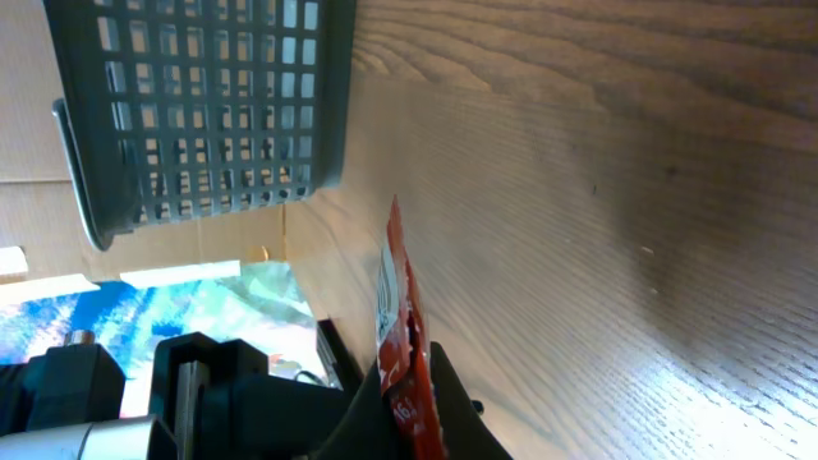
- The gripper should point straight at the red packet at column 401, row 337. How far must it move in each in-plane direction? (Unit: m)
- left 0.000 m and up 0.017 m
